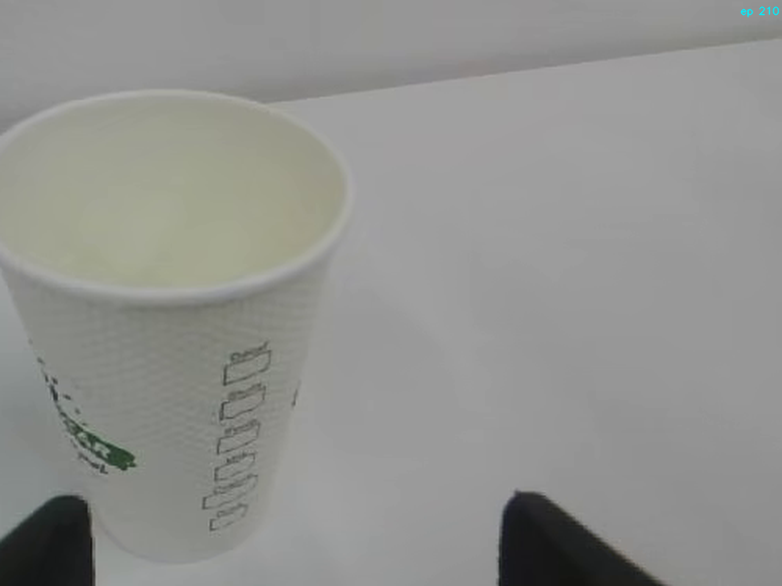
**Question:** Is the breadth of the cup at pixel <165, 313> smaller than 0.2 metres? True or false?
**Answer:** true

